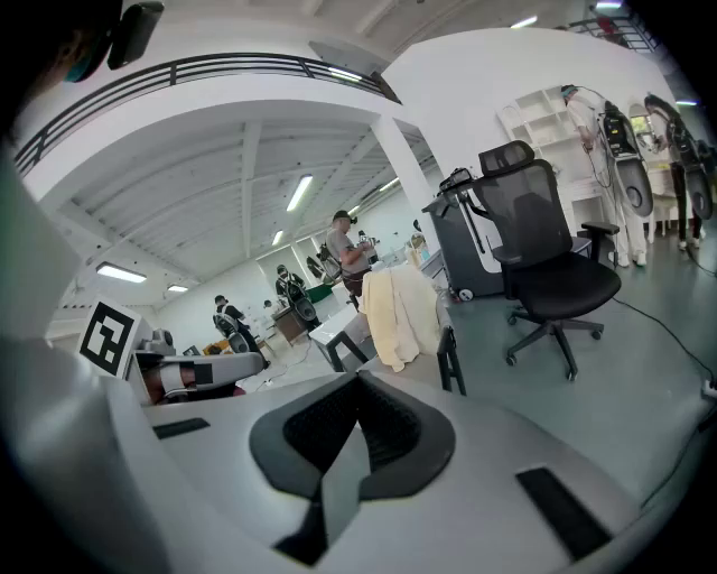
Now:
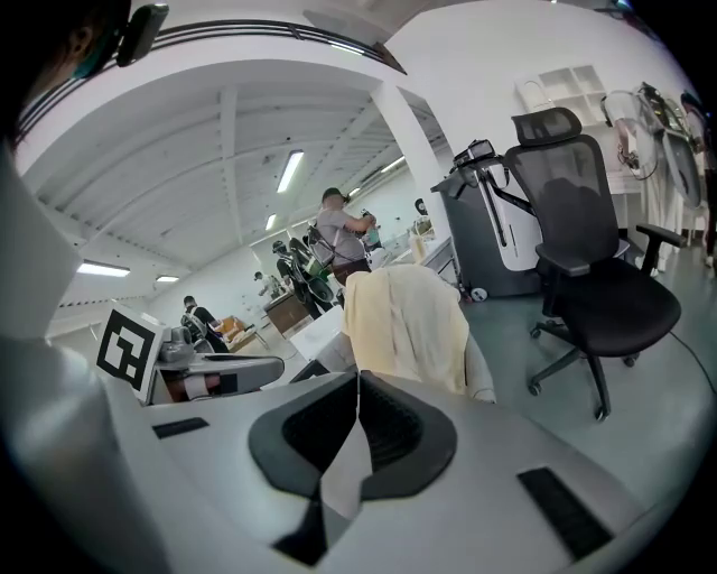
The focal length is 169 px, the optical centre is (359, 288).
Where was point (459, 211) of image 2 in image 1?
[445, 227]
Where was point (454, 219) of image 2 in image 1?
[441, 234]
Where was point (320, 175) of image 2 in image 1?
[325, 195]
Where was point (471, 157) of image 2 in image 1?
[453, 183]
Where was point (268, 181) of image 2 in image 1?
[278, 200]
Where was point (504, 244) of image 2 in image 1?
[483, 252]
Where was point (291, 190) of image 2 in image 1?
[299, 208]
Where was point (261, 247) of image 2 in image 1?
[267, 261]
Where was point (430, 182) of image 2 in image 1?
[421, 203]
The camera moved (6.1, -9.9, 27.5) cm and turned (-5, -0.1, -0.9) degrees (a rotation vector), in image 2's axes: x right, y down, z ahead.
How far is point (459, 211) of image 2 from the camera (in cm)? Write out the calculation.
Match in image 1: (445, 227)
Lens distortion: too large to triangulate
Estimated depth ≈ 106.9 cm
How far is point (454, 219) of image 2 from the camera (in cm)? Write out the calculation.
Match in image 1: (441, 234)
Lens distortion: too large to triangulate
Estimated depth ≈ 114.7 cm
